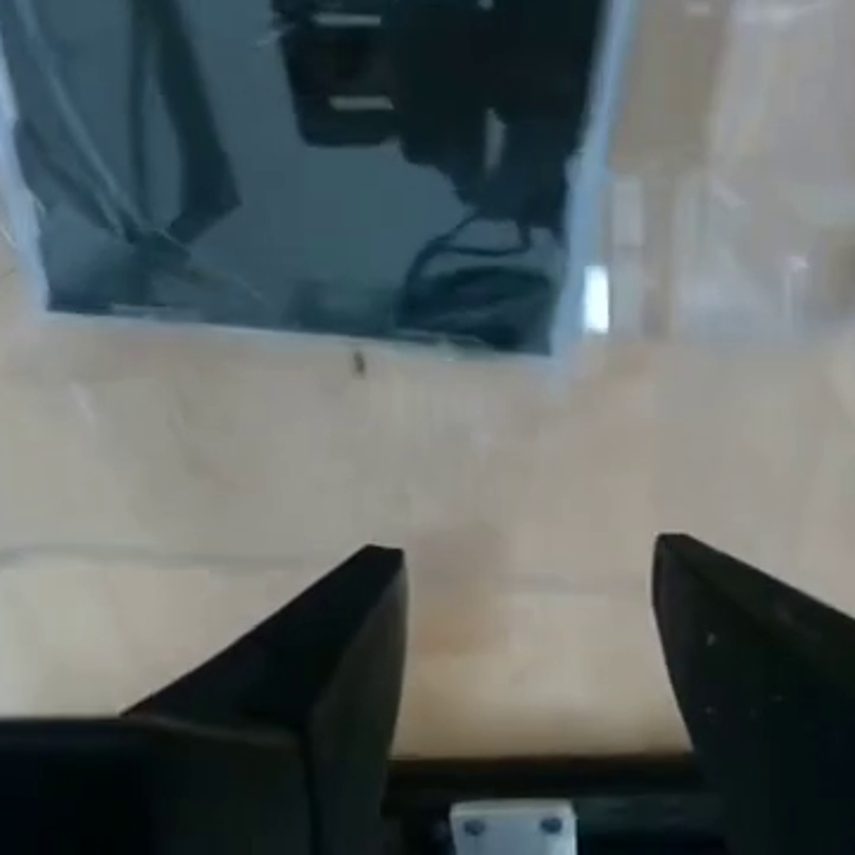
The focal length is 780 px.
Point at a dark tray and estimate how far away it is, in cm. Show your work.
Position in the image: (317, 167)
Edges: (24, 176), (571, 176)
Size in pixels = 571 - 24 = 547 px
True size ≈ 13.3 cm
Distance = focal length × true size / size in pixels = 780 × 13.3 / 547 = 19.0 cm
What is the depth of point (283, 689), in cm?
6.4
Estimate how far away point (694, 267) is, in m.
0.200
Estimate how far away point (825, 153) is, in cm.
18.2
